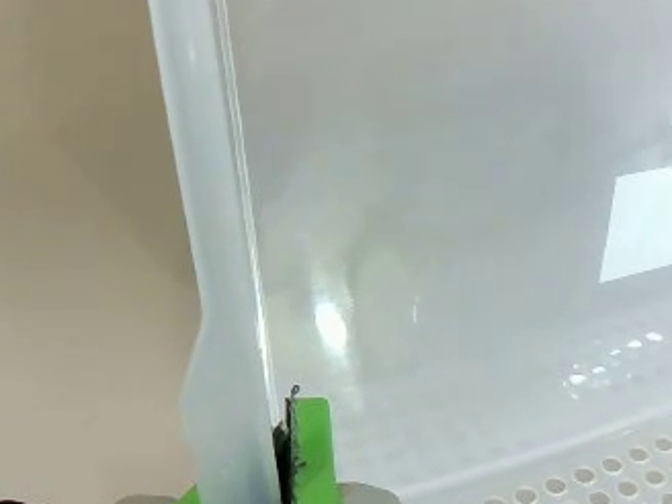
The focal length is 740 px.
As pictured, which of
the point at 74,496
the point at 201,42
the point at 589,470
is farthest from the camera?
the point at 74,496

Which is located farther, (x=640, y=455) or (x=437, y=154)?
(x=640, y=455)

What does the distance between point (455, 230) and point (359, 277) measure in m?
0.03

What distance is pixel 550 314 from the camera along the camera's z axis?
0.796 ft

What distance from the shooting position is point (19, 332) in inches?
10.40

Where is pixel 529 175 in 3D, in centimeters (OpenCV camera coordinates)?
(5.7, -2.2, 21.5)

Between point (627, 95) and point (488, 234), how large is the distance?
0.197 ft

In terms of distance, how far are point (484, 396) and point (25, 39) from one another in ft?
0.63

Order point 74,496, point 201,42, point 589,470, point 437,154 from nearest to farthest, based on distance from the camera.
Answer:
point 201,42 → point 437,154 → point 589,470 → point 74,496

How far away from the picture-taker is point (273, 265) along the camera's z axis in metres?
0.21

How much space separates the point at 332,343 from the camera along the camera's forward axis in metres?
0.23

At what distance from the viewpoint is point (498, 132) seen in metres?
0.20

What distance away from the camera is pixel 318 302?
0.713 ft

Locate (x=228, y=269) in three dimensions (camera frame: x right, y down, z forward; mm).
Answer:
(-16, 3, 113)

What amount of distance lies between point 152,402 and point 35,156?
0.361ft

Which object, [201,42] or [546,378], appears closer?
[201,42]

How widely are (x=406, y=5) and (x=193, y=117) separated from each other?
94mm

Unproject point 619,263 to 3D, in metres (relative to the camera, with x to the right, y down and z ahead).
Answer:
(0.096, 0.004, 0.239)

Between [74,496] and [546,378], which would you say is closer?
[546,378]

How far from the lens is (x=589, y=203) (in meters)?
0.22

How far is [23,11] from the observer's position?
0.658 feet

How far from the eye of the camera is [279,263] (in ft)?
0.68

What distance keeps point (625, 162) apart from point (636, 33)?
41 mm
